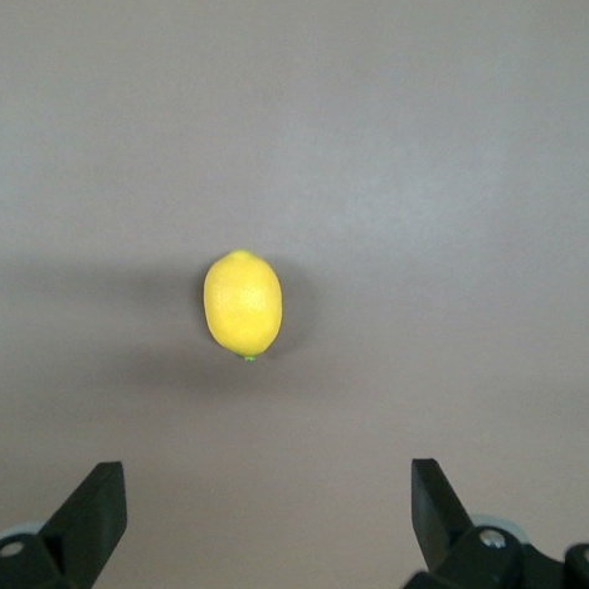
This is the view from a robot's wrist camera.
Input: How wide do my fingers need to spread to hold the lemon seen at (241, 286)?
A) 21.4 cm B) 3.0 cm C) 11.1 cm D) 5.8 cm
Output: D
